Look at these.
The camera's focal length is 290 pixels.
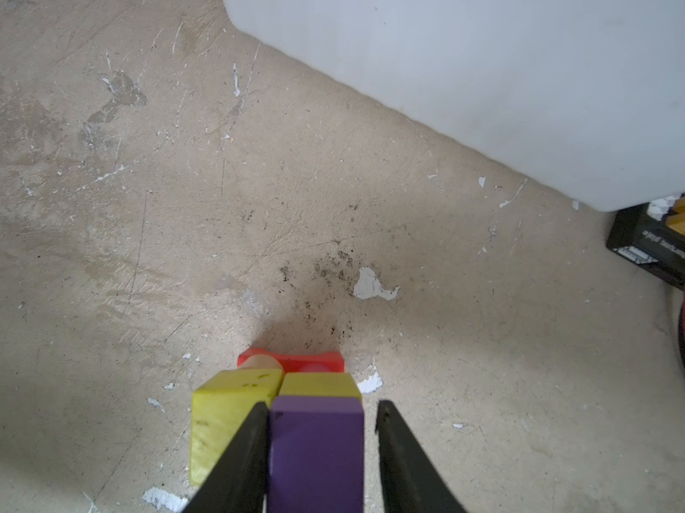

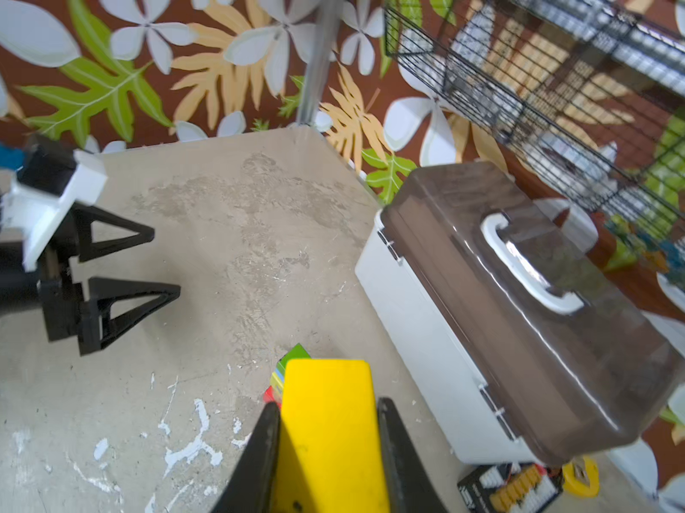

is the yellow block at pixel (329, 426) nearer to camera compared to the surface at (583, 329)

yes

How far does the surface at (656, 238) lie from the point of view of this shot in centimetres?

about 39.3cm

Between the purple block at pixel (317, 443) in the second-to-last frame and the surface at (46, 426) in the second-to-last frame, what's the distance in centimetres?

about 20.3cm

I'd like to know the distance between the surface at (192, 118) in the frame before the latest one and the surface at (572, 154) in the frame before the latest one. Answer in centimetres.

about 24.9cm

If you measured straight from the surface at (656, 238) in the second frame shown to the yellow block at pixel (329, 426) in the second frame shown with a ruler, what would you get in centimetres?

about 50.9cm

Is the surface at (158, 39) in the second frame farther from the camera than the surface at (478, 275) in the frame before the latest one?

yes

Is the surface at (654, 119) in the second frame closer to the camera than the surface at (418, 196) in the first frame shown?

no

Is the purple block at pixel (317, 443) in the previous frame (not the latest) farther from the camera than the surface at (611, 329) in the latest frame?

no

